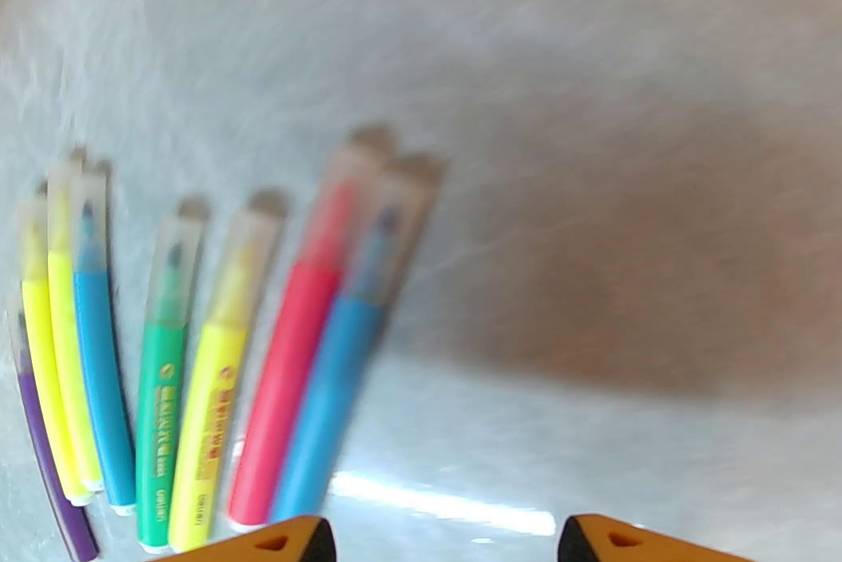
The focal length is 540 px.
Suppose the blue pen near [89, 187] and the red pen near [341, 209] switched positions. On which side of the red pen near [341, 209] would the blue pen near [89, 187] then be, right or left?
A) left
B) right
B)
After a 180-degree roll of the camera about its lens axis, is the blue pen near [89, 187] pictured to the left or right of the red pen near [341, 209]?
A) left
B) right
B)
